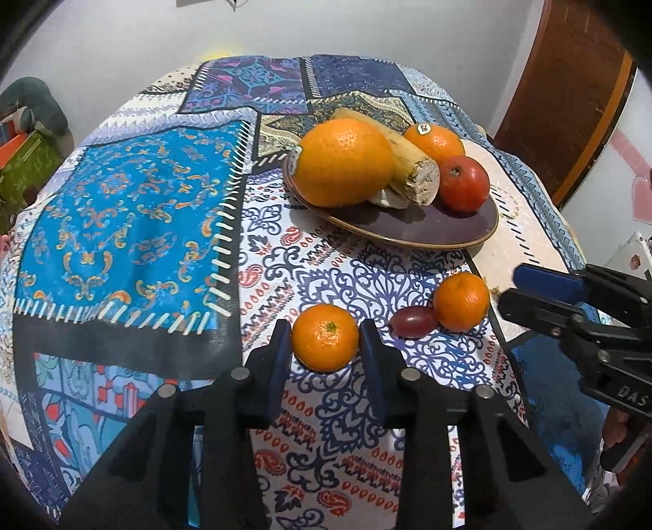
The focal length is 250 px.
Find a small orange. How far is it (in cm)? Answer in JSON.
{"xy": [326, 337], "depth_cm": 10.9}
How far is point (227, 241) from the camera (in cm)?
15.8
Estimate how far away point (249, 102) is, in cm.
29.9
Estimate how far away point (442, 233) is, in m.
0.164
